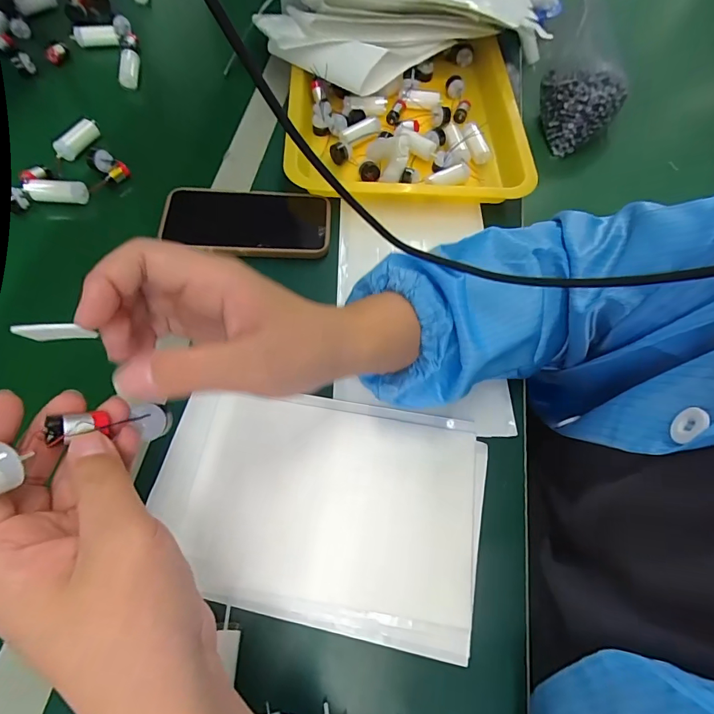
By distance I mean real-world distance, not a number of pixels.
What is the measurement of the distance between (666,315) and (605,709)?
0.214 meters

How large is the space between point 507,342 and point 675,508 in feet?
0.411

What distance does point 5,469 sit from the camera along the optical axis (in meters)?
0.173

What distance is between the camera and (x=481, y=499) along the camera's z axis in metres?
0.322

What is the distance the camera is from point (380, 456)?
0.331 meters

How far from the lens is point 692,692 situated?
15.1 centimetres

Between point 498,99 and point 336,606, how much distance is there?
0.559m

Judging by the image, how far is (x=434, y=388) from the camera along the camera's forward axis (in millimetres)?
300

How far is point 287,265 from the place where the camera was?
43.0 centimetres

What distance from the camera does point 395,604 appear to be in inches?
11.27

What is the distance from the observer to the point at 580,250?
30.2 centimetres

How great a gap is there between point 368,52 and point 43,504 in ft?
1.711

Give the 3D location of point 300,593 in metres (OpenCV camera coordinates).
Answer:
(-0.039, 0.161, 0.288)

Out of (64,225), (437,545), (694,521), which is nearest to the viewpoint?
(694,521)

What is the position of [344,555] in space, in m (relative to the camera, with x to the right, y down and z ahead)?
(-0.009, 0.141, 0.302)

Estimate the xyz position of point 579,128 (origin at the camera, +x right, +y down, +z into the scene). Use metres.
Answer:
(0.853, -0.880, 1.627)

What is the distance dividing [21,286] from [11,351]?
6.8 cm

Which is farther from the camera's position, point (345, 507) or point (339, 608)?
point (345, 507)

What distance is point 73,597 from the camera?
0.512 ft

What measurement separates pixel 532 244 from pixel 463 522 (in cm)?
20.7

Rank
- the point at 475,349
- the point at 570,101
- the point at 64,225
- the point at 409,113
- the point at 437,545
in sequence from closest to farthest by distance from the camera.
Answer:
the point at 475,349 → the point at 437,545 → the point at 64,225 → the point at 409,113 → the point at 570,101

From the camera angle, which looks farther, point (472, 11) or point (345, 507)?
point (472, 11)

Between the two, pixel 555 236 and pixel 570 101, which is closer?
pixel 555 236
